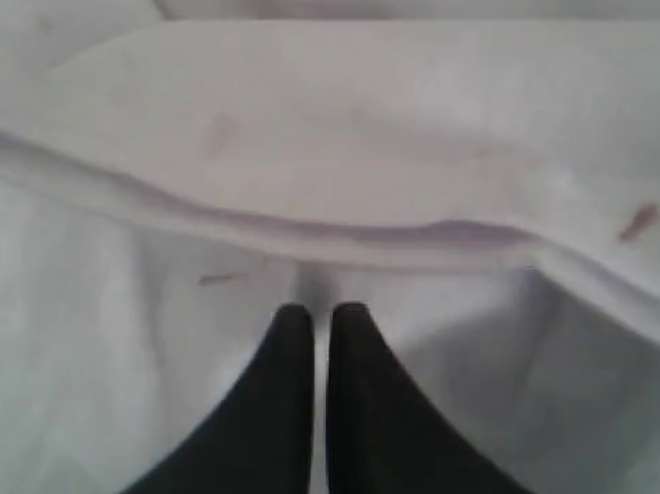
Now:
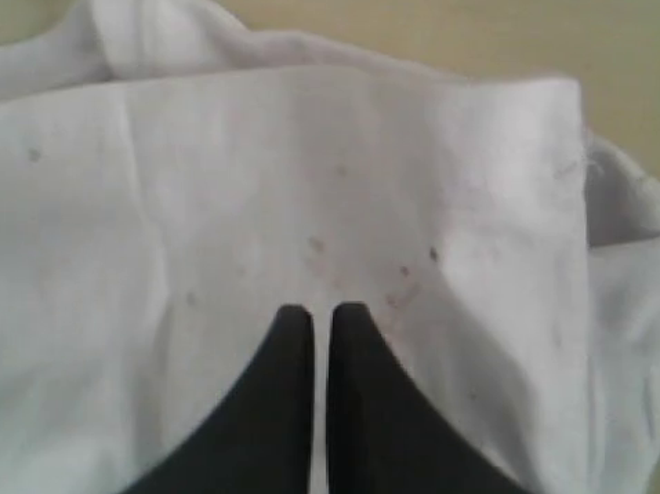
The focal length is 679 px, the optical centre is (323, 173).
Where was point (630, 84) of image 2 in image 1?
out of view
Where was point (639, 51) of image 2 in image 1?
out of view
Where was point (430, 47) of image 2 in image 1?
out of view
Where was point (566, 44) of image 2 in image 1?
out of view
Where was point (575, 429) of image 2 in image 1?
out of view
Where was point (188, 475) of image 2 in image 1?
on the gripper
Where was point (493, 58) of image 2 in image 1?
out of view
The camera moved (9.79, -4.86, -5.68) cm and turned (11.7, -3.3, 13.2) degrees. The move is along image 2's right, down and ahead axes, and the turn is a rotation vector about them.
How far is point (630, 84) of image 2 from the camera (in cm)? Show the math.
Same point in image 1: out of view, so can't triangulate
Depth ≈ 14.5 cm
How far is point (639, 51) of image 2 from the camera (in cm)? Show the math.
Same point in image 1: out of view, so can't triangulate
Depth ≈ 14.5 cm
